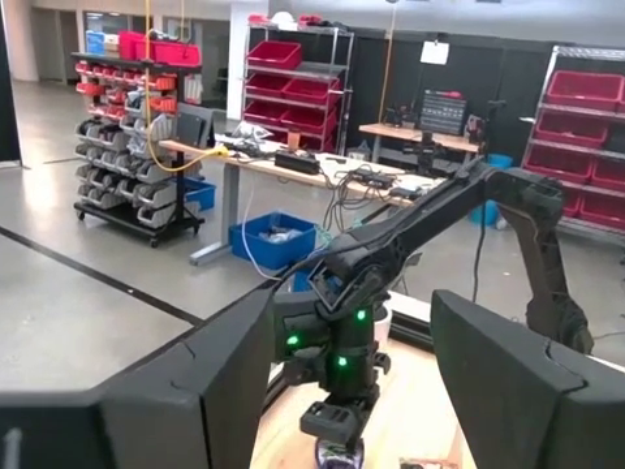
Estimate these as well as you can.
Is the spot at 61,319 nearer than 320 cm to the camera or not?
yep
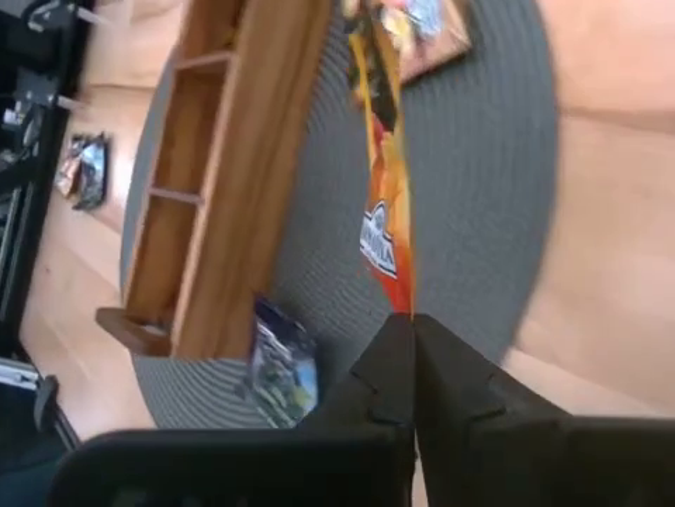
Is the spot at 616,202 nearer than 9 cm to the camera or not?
nope
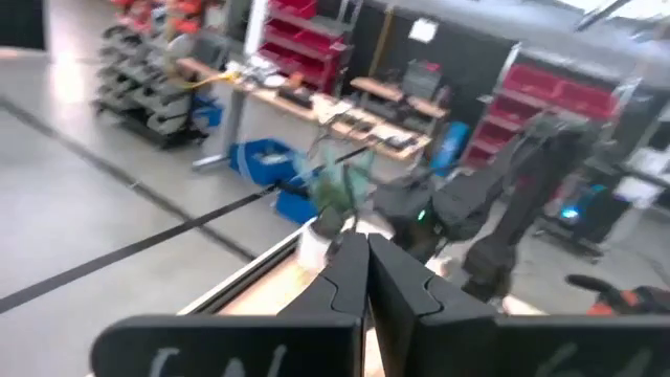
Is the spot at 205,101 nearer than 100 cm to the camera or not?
nope
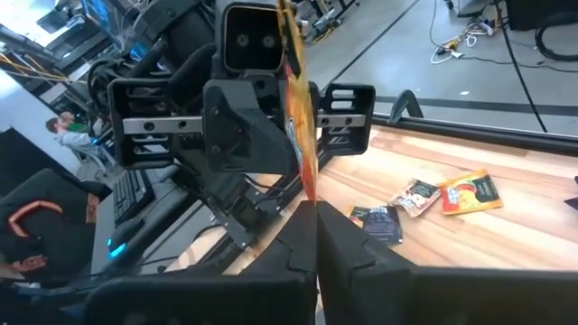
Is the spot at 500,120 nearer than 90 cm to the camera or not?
nope
